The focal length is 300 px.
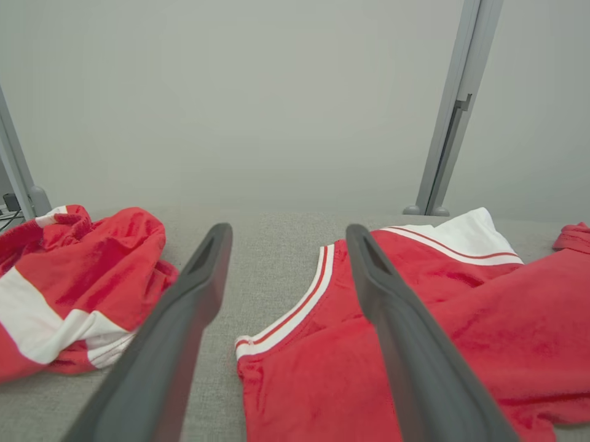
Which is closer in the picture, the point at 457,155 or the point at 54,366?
the point at 54,366

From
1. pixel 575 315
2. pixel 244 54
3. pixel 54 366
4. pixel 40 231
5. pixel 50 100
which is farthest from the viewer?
pixel 50 100

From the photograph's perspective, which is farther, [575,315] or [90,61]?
[90,61]

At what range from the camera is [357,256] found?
0.090m

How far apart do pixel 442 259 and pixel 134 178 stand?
0.696m

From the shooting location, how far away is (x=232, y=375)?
205 millimetres

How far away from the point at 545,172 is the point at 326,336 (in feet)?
2.392

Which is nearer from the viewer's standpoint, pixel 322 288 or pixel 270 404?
pixel 270 404

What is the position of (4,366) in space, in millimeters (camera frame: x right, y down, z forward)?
(-177, 89, 177)

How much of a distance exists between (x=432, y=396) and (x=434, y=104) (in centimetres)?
66.6

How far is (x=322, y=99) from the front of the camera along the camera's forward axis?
0.610 m

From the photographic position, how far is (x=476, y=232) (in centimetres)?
32.6

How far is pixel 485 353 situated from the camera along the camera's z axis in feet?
0.663

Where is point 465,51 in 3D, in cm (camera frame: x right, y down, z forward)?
(32.8, -32.6, 55.4)

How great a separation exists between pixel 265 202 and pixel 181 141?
0.237m

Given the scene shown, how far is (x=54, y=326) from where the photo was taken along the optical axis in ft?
0.683

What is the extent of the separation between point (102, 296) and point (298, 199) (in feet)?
1.766

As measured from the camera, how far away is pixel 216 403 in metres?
0.189

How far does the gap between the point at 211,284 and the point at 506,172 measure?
0.777m

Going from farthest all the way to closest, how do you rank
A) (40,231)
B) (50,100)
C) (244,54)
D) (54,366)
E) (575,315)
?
(50,100) > (244,54) > (40,231) > (575,315) > (54,366)

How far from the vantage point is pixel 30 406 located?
7.24 inches

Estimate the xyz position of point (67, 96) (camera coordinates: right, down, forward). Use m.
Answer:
(-0.495, -0.271, 0.634)

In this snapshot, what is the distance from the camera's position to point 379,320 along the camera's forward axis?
0.251 ft
